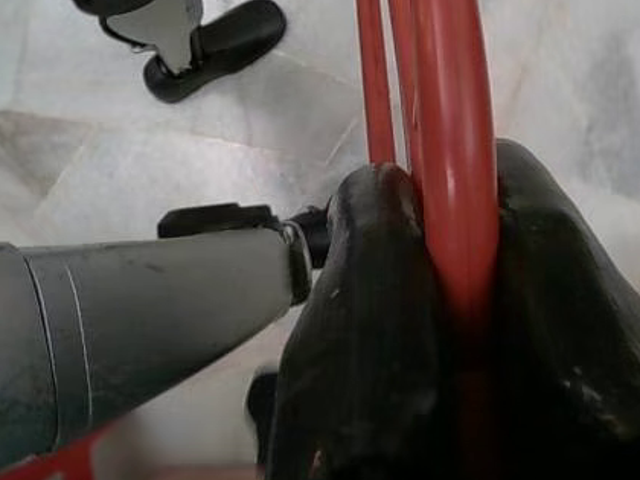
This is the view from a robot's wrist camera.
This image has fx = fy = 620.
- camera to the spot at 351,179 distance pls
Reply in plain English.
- In this image, the depth of the spot at 351,179 is roughly 0.083 metres.
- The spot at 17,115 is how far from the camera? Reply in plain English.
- The picture puts the spot at 17,115 at a depth of 0.805 metres.
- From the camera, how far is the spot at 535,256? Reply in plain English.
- Measured from the camera, the spot at 535,256 is 0.061 metres away.
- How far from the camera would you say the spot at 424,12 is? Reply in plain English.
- The distance from the camera to the spot at 424,12 comes out to 0.068 metres.
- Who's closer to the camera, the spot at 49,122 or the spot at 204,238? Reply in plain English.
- Measured from the camera, the closer of the spot at 49,122 and the spot at 204,238 is the spot at 204,238.
